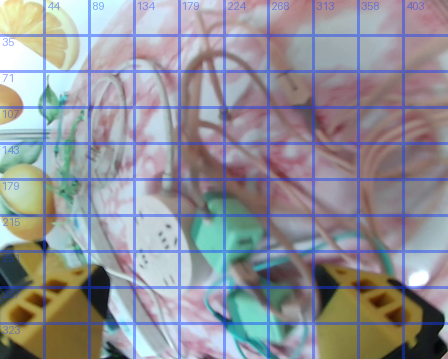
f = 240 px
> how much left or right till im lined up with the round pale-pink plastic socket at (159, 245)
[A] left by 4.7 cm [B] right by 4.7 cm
A
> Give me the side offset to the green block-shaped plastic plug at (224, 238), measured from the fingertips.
right by 0.7 cm
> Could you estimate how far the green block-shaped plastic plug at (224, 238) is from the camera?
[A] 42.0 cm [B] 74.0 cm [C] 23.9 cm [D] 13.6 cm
D
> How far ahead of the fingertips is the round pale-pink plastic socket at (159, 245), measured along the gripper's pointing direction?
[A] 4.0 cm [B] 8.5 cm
B
